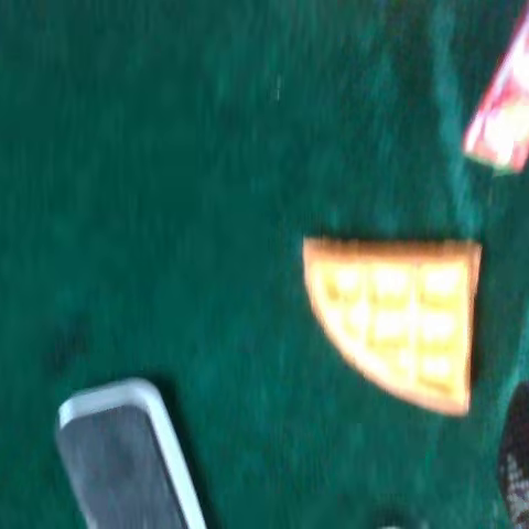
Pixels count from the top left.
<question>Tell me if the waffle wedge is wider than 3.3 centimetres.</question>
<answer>Yes</answer>
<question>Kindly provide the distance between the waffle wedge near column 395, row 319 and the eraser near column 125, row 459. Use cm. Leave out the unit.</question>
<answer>16.4</answer>
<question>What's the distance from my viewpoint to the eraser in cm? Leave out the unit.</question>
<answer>37.1</answer>
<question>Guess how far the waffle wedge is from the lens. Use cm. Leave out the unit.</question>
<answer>35.0</answer>
